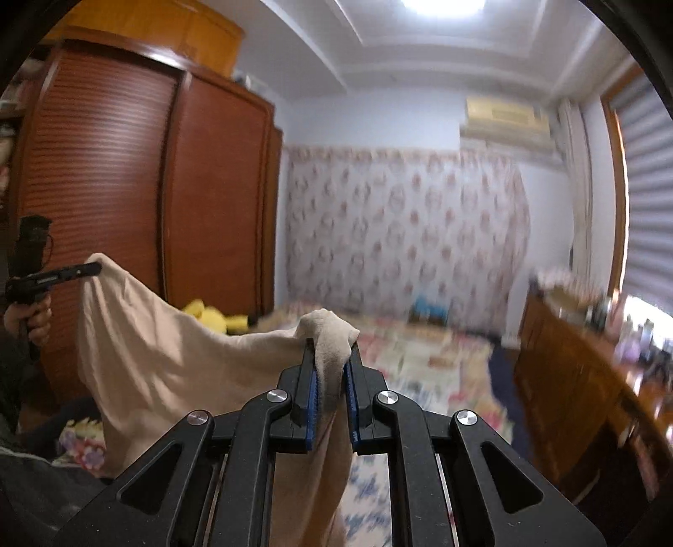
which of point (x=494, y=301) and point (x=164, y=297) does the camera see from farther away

point (x=494, y=301)

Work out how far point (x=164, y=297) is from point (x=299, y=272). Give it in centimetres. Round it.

approx. 168 cm

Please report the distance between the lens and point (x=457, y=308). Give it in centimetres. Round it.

approx. 207 cm

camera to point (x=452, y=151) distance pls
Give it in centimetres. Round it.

approx. 186 cm

